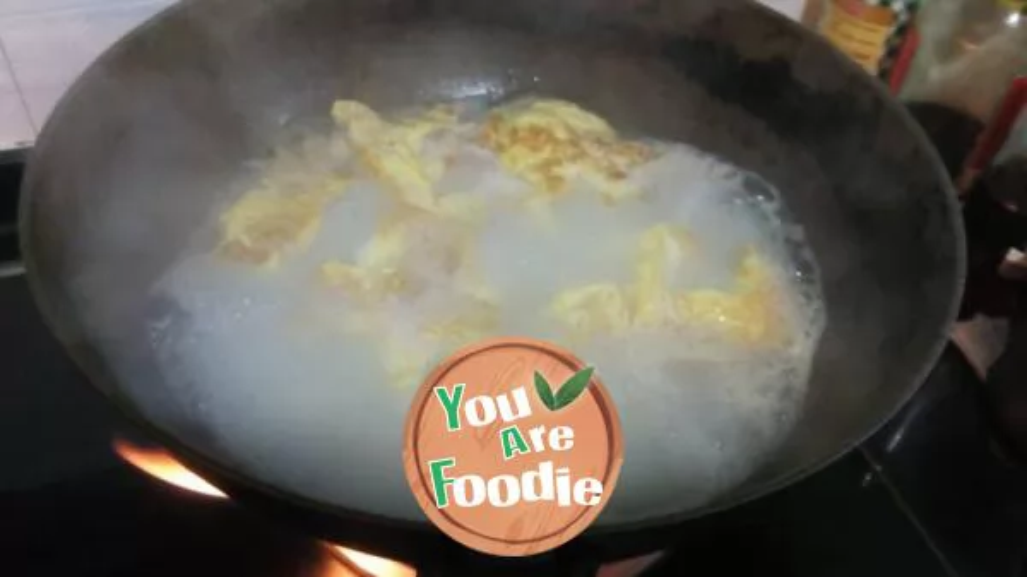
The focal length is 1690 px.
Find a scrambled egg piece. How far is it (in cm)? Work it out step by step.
Location: (675, 307)
Opposite edges: (557, 295), (777, 300)
Span in the image = √((777 − 557)² + (300 − 295)²) = 220 px
Actual span ≈ 8.0 cm
Distance = focal length × actual span / span in the image = 1690 × 8.0 / 220 = 61.5 cm
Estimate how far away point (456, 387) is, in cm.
51.1
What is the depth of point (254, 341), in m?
0.594
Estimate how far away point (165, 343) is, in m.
0.589
